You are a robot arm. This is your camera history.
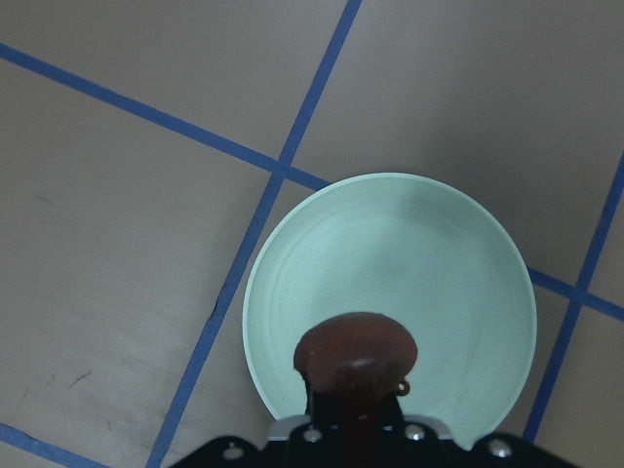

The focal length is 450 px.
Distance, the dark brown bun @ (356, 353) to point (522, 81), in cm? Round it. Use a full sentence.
Measured in 3D, the distance from the dark brown bun @ (356, 353) to point (522, 81) is 29 cm.
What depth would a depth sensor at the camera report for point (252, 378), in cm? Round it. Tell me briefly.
The range from the camera to point (252, 378) is 32 cm.
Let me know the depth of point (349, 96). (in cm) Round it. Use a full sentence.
Seen from the camera, point (349, 96) lies at a depth of 33 cm.
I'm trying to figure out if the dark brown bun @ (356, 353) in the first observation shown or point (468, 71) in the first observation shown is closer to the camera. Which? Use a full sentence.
Of the dark brown bun @ (356, 353) in the first observation shown and point (468, 71) in the first observation shown, the lower depth value goes to the dark brown bun @ (356, 353) in the first observation shown.
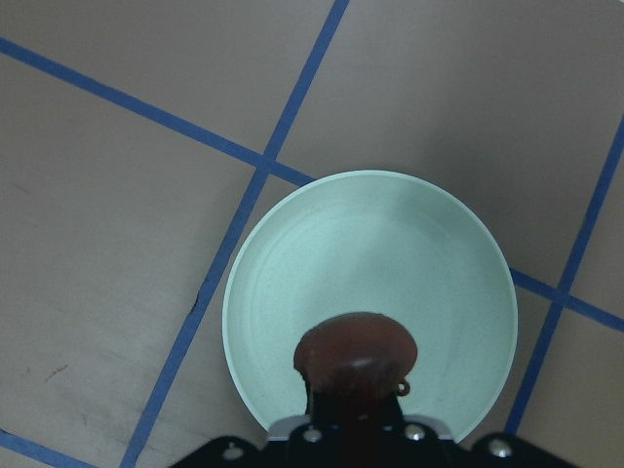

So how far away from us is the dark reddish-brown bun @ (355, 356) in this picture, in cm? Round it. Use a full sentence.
From the lens, the dark reddish-brown bun @ (355, 356) is about 14 cm away.
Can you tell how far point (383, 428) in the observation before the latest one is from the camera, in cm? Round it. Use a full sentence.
Looking through the camera, point (383, 428) in the observation before the latest one is about 12 cm away.
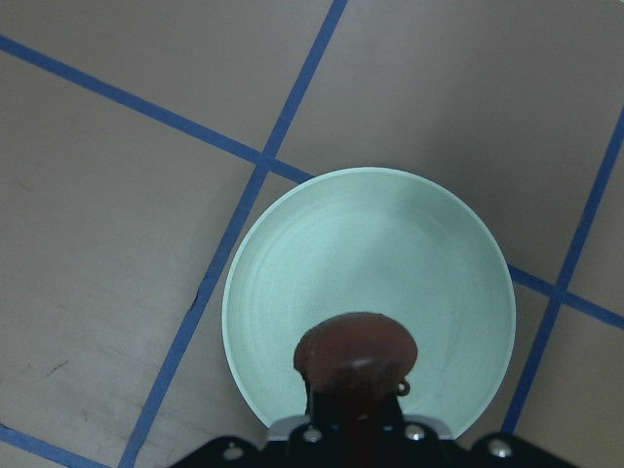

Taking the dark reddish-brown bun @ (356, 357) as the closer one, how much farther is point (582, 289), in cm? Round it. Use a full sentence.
The front-to-back separation from the dark reddish-brown bun @ (356, 357) back to point (582, 289) is 20 cm.
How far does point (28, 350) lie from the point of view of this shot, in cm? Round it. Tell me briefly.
In camera coordinates, point (28, 350) has a depth of 30 cm.
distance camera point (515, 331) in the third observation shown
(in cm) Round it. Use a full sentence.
The distance from the camera to point (515, 331) in the third observation shown is 31 cm.
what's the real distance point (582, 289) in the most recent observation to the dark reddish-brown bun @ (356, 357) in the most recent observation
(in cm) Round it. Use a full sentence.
The dark reddish-brown bun @ (356, 357) in the most recent observation lies at a distance from point (582, 289) in the most recent observation of about 27 cm.
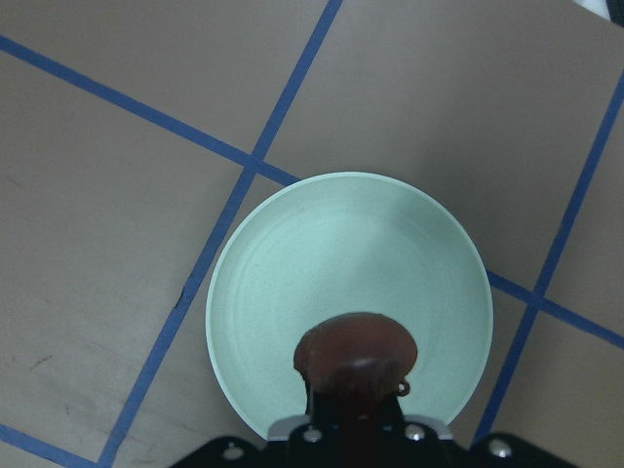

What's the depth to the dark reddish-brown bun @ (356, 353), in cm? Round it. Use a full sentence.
The dark reddish-brown bun @ (356, 353) lies at roughly 14 cm from the camera.
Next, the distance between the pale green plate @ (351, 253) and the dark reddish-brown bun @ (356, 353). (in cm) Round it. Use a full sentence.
The dark reddish-brown bun @ (356, 353) lies at a distance from the pale green plate @ (351, 253) of about 19 cm.
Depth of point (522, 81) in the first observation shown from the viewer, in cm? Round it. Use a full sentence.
The scene depth at point (522, 81) in the first observation shown is 34 cm.
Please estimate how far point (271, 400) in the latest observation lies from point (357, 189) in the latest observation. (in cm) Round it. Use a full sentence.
Point (271, 400) in the latest observation and point (357, 189) in the latest observation are 16 cm apart.
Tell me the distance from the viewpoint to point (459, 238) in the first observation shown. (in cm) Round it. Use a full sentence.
The camera sees point (459, 238) in the first observation shown at a depth of 32 cm.
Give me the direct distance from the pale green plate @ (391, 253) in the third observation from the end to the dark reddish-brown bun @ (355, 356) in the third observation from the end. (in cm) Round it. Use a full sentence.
The distance from the pale green plate @ (391, 253) in the third observation from the end to the dark reddish-brown bun @ (355, 356) in the third observation from the end is 19 cm.
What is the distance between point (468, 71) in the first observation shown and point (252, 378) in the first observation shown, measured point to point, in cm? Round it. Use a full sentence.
Taking depth into account, point (468, 71) in the first observation shown and point (252, 378) in the first observation shown are 28 cm apart.
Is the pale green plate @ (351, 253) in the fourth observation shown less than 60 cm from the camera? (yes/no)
Yes.
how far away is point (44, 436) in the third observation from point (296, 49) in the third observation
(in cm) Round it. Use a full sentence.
A string stretched from point (296, 49) in the third observation to point (44, 436) in the third observation would measure 32 cm.
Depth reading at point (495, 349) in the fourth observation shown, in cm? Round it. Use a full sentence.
The z-distance from the camera to point (495, 349) in the fourth observation shown is 34 cm.
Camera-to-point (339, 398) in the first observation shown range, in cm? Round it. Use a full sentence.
The z-distance from the camera to point (339, 398) in the first observation shown is 14 cm.
